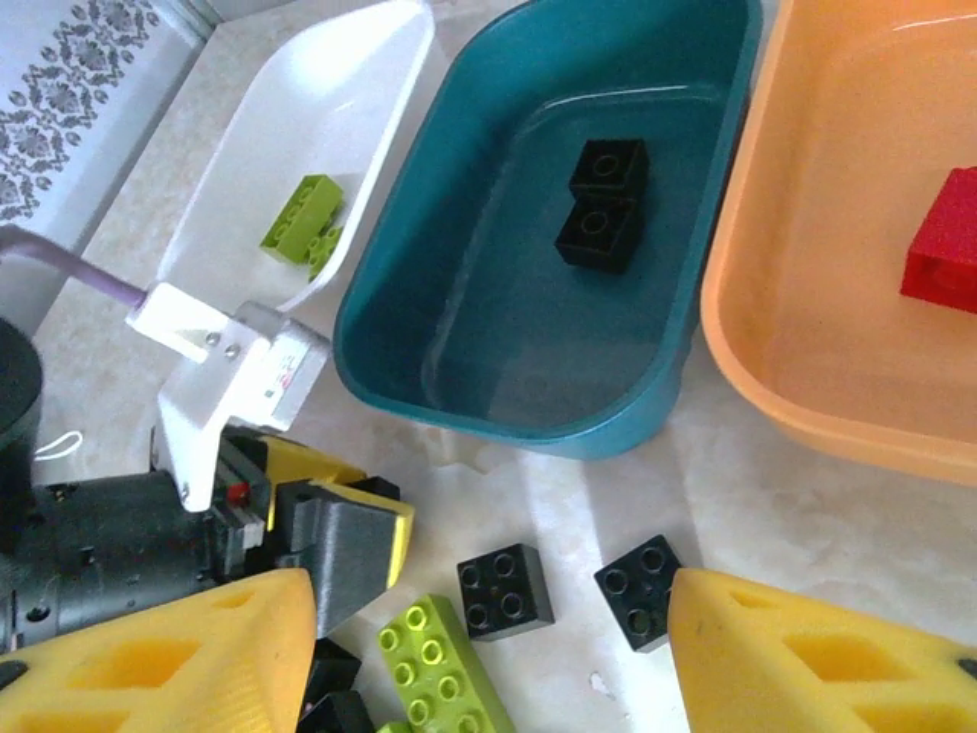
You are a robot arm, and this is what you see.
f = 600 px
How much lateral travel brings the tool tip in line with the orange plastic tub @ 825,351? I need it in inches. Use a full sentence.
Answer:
The TCP must translate sideways to align with the orange plastic tub @ 825,351, by 5.4 in right.
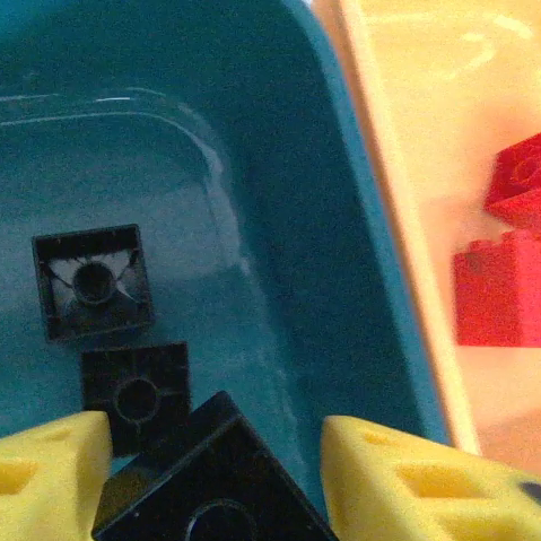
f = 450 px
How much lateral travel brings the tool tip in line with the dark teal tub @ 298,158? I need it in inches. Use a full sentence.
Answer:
The TCP must translate sideways to align with the dark teal tub @ 298,158, by 1.0 in right.
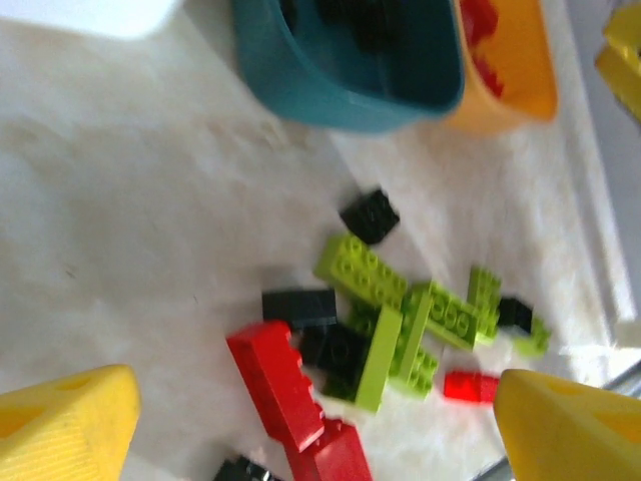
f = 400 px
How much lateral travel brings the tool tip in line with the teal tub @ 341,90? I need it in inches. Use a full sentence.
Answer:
The TCP must translate sideways to align with the teal tub @ 341,90, by 0.5 in right.
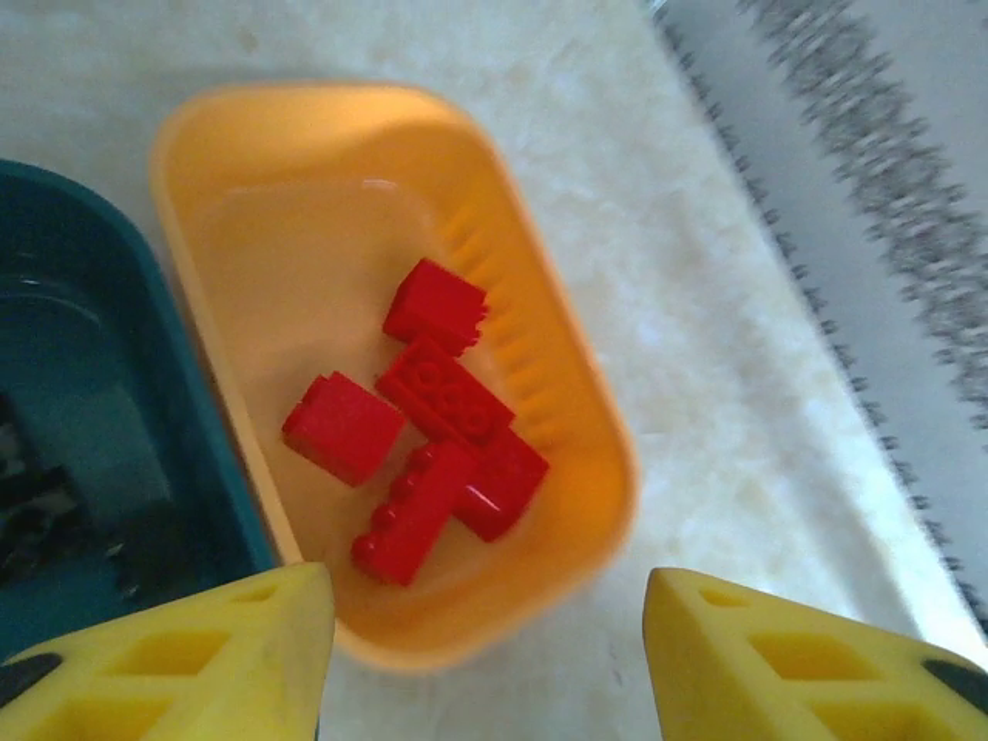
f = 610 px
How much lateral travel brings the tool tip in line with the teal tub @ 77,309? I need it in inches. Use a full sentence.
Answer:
The TCP must translate sideways to align with the teal tub @ 77,309, by 6.8 in left.
